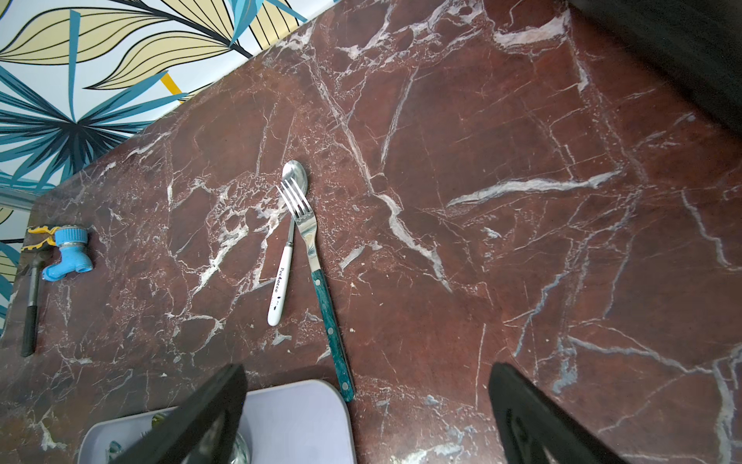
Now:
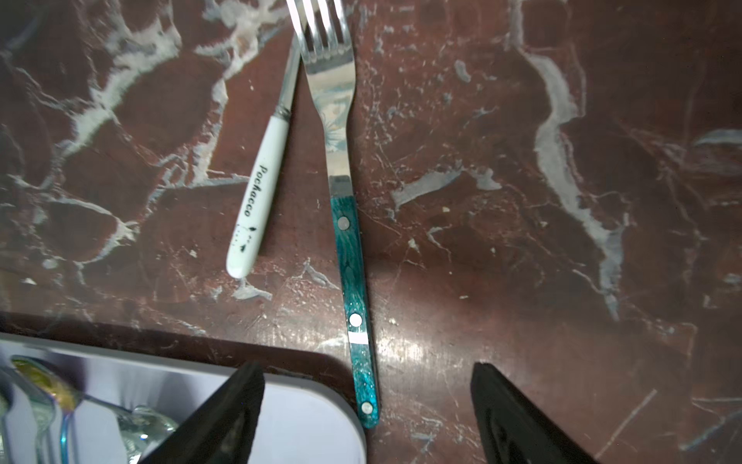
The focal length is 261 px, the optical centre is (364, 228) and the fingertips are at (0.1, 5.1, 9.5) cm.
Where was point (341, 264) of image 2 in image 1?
[320, 303]
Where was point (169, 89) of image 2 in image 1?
[242, 249]
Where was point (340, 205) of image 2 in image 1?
[315, 274]
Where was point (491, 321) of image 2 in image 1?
[397, 312]
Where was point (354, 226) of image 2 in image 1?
[323, 283]
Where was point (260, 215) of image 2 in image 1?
[282, 290]
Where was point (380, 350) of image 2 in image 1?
[349, 351]
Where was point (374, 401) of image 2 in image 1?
[349, 382]
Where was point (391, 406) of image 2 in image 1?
[361, 387]
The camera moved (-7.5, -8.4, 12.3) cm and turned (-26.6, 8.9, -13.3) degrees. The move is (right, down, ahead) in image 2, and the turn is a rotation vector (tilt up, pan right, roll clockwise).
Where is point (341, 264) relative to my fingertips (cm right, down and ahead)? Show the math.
Same point in image 1: (320, 303)
Lens distortion: small
Corrected for the turn = (320, 303) rotated by (26.6, -8.9, 13.3) degrees = (275, 163)
Parallax in y = 163 − 264 = -101 px
Pixels from centre = 163 − 228 = -65 px
Depth = (focal length × move down − pixels from centre × move ahead) ÷ parallax = (261 × (-8.4) − (-65) × 12.3) ÷ (-101) = (-2192.4 − (-799.5)) ÷ (-101) = -1392.9 ÷ (-101) = 13.8 cm
Right of the camera = (x − centre x) × depth ÷ focal length = (341 − 364) × 13.8 ÷ 261 = -1.2 cm
Down from the camera = (y − centre y) × depth ÷ focal length = (264 − 228) × 13.8 ÷ 261 = 1.9 cm
Offset = (right, down, depth) − fingertips = (-1.2, 1.9, 13.8) − (0.1, 5.1, 9.5) = (-1.3, -3.2, 4.3) cm
Would closing now pinch that exact spot? no
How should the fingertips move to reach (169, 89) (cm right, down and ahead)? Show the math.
Same point in image 1: (242, 249)
Lens distortion: small
Corrected for the turn = (242, 249) rotated by (26.6, -8.9, 13.3) degrees = (185, 77)
Parallax in x = 185 − 169 = 16 px
Pixels from centre = 185 − 364 = -179 px
Depth = (focal length × move right − pixels from centre × move ahead) ÷ parallax = (261 × (-7.5) − (-179) × 12.3) ÷ 16 = (-1957.5 − (-2201.7)) ÷ 16 = 244.2 ÷ 16 = 15.3 cm
Right of the camera ≈ -11.5 cm
Down from the camera ≈ -7.5 cm
Offset = (right, down, depth) − fingertips = (-11.5, -7.5, 15.3) − (0.1, 5.1, 9.5) = (-11.6, -12.6, 5.8) cm
Would closing now pinch that exact spot? no
